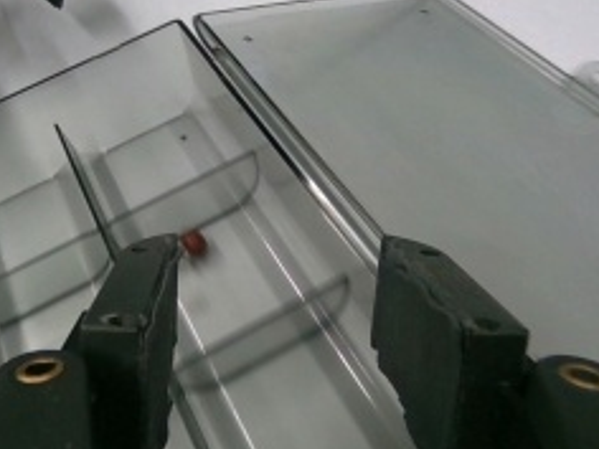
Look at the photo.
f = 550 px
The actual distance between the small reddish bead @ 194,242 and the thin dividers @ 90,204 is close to 3.9 cm.
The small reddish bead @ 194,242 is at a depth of 19.3 cm.
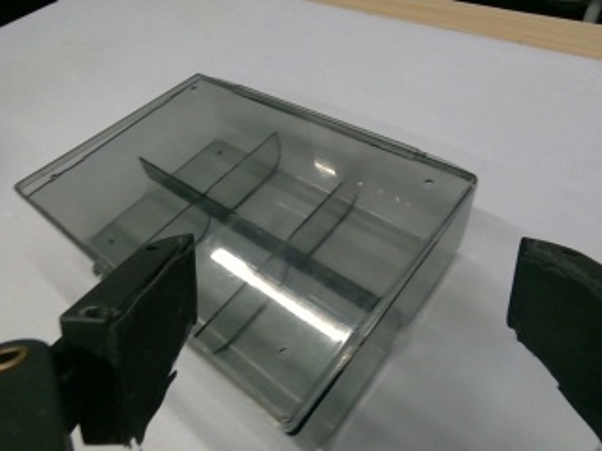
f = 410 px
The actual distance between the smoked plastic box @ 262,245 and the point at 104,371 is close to 16.3 cm.
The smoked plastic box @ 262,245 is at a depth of 22.6 cm.
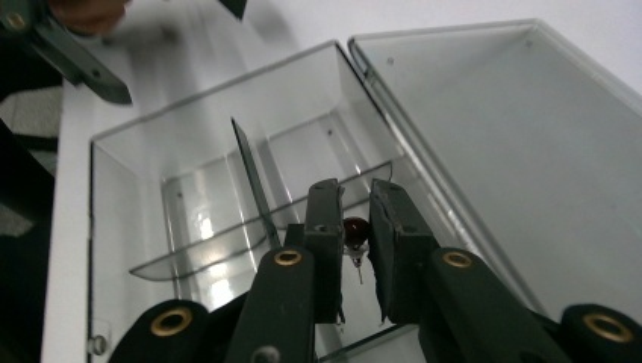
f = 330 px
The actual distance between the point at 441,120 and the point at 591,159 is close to 6.9 cm.
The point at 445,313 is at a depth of 5.8 cm.
